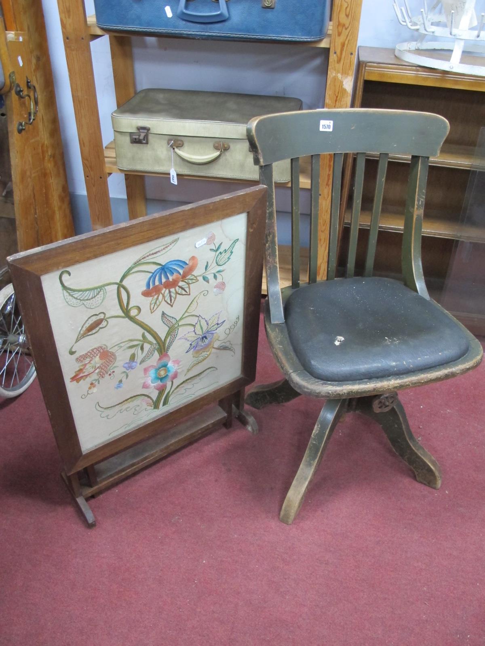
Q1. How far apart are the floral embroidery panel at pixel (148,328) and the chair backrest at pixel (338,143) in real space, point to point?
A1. 2.0 ft

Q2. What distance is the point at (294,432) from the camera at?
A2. 7.1 ft

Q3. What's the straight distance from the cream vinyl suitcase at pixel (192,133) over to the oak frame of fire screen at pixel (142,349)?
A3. 2.4 ft

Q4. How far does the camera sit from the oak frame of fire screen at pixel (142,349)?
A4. 5.9 ft

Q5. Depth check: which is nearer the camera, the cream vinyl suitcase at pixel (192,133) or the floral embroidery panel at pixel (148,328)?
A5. The floral embroidery panel

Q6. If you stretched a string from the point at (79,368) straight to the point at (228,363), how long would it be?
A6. 1.4 ft

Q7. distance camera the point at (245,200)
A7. 5.8 ft

